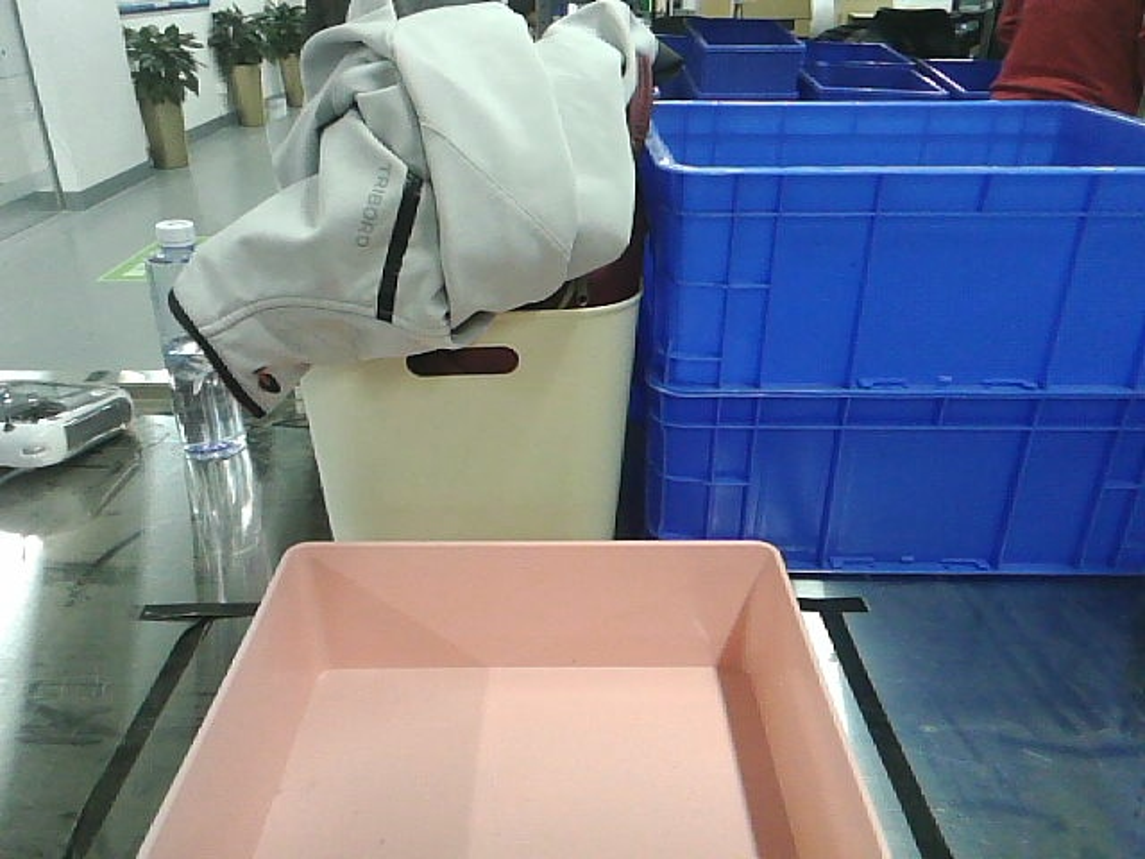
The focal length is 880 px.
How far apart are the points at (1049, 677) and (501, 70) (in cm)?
54.6
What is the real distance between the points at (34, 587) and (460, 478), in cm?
36.2
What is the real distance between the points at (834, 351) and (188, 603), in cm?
52.9
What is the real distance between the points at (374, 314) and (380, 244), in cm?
3.9
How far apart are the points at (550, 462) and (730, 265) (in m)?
0.192
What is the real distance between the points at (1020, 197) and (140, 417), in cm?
86.1
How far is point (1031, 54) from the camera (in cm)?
226.6
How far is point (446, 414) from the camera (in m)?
0.628
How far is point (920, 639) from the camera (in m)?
0.647
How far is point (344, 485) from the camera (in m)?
0.656
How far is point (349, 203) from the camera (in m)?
0.478
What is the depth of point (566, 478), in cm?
66.0
